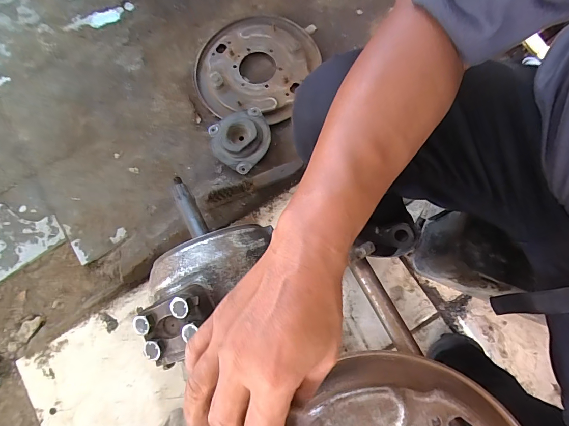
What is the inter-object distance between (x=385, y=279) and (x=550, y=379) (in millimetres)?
361

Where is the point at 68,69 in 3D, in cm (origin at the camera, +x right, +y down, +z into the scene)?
(-54.7, -36.4, 81.6)

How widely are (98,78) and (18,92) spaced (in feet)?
0.654

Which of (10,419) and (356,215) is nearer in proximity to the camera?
(356,215)

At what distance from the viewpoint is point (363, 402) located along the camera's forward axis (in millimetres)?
307

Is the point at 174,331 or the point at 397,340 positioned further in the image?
the point at 397,340

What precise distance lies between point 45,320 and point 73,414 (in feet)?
0.662

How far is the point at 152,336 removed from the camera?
0.987ft

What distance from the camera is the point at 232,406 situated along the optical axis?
196 mm

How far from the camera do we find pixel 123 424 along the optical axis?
2.098ft

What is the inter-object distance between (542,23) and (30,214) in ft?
3.000

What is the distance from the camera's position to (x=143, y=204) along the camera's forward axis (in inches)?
28.63

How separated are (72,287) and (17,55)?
61.6cm

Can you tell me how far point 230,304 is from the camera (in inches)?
8.72

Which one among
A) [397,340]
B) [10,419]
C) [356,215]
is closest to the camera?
[356,215]

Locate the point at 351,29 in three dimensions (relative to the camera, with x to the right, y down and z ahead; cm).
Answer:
(16.9, -46.5, 81.5)

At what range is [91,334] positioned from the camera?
67.7 centimetres

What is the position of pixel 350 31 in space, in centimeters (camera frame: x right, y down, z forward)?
(16.8, -46.0, 81.4)

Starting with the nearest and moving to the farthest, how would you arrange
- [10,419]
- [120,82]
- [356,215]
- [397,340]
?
1. [356,215]
2. [397,340]
3. [10,419]
4. [120,82]

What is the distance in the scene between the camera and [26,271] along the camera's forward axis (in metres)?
0.709

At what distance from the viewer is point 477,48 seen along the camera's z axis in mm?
229

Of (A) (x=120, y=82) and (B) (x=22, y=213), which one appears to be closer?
(B) (x=22, y=213)

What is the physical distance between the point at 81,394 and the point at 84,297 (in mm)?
192
